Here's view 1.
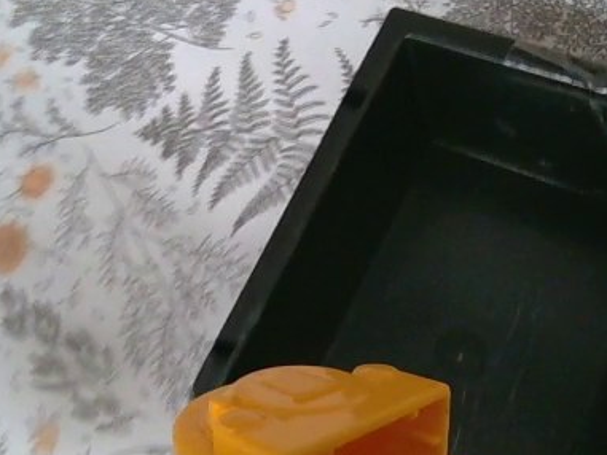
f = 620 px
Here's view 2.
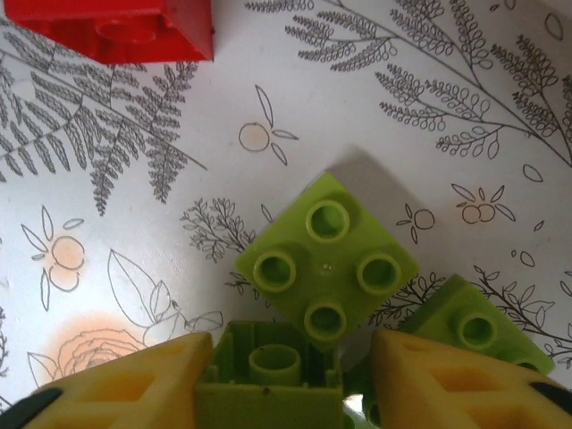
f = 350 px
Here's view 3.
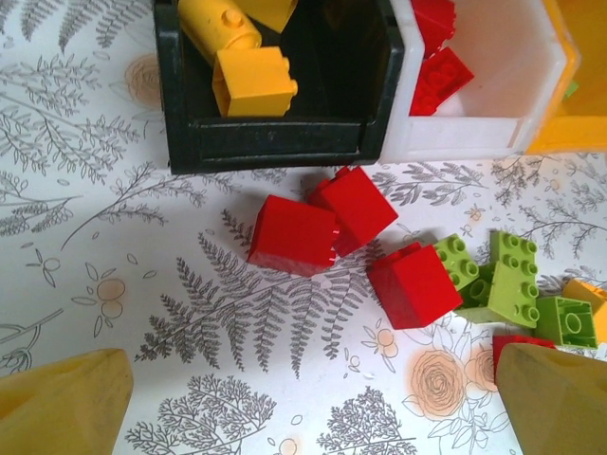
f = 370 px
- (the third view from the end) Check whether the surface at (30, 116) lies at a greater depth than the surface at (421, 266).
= yes
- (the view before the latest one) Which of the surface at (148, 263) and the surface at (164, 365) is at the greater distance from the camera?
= surface at (148, 263)
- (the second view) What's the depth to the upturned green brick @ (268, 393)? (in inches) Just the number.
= 2.9
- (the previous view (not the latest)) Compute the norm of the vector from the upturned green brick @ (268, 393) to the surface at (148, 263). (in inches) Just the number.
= 2.1
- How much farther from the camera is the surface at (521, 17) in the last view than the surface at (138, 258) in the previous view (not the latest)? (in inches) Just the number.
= 5.6
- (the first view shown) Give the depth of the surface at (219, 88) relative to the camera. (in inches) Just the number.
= 12.5
